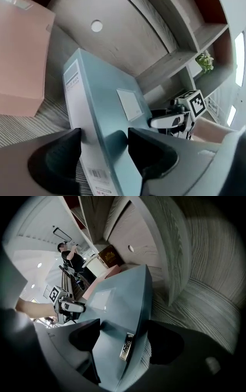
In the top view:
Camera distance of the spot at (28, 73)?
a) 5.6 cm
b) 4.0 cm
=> a)
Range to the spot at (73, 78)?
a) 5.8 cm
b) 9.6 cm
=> b)
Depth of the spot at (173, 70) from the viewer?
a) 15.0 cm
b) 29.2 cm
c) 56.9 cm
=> b)
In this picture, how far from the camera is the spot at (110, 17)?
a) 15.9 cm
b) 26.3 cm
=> b)
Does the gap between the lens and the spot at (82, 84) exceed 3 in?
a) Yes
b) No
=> a)
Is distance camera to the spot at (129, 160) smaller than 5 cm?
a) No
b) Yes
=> a)
